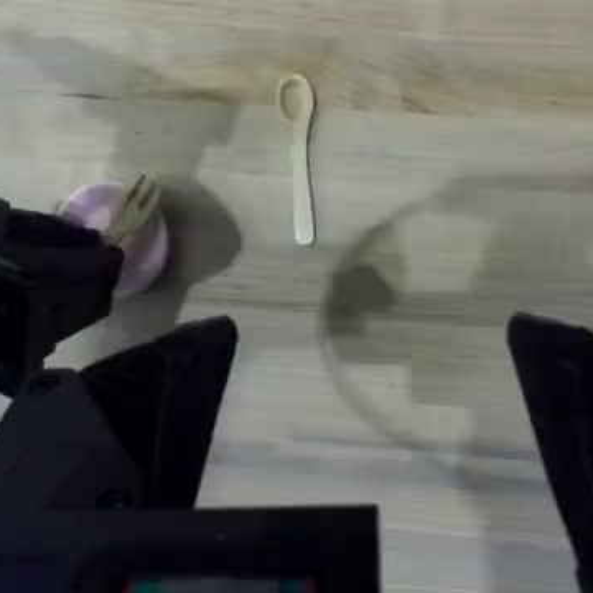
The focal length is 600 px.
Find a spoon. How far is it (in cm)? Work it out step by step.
Location: (300, 155)
Edge pixels: (295, 73), (295, 241)
Apparent span = 241 - 73 = 168 px
Actual span: about 10.9 cm
Depth = focal length * actual span / apparent span = 600 * 10.9 / 168 = 38.9 cm
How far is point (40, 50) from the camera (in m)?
0.406
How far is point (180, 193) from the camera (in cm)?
40.7
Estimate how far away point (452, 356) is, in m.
0.403
